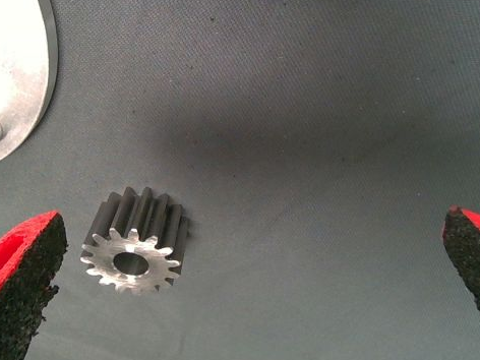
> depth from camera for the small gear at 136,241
It's roughly 15.4 centimeters from the lens.
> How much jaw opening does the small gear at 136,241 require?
Just about 4.1 centimeters.
